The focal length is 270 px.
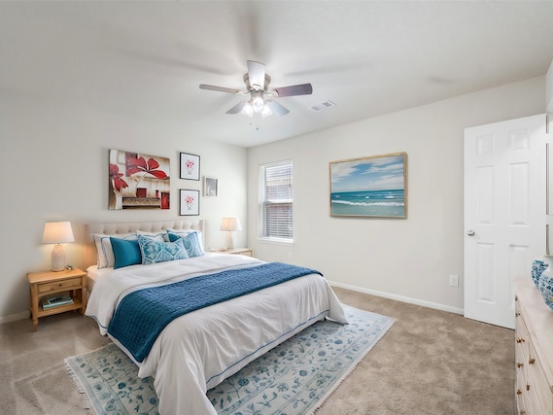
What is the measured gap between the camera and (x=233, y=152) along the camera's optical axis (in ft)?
17.7

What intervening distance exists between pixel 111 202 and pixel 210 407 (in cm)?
315

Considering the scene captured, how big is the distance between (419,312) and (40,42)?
4500mm

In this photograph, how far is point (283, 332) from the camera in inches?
93.6

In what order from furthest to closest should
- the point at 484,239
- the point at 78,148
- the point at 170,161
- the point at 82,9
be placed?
the point at 170,161 → the point at 78,148 → the point at 484,239 → the point at 82,9

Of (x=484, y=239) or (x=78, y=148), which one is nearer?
(x=484, y=239)

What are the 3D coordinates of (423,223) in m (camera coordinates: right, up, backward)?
(1.87, -0.20, -3.45)

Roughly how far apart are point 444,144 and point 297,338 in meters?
2.81

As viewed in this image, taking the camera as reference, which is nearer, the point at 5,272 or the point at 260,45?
the point at 260,45

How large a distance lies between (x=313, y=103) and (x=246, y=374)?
291 cm

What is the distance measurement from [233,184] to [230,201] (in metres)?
0.35

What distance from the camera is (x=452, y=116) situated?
320 cm

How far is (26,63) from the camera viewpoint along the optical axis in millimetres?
2459

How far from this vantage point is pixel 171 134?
4.41 meters

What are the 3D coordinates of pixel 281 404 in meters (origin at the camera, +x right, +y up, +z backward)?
(0.03, -1.30, -1.80)

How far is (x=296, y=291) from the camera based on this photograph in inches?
102

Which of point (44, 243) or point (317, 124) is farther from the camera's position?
point (317, 124)

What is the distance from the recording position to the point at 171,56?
235 cm

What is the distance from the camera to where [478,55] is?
232 centimetres

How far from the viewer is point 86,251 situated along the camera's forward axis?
350 cm

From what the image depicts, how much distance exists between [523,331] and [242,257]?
2798 mm

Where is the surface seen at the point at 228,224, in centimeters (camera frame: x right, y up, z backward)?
(-85, -31, -492)

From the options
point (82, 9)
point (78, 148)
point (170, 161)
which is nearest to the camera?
point (82, 9)
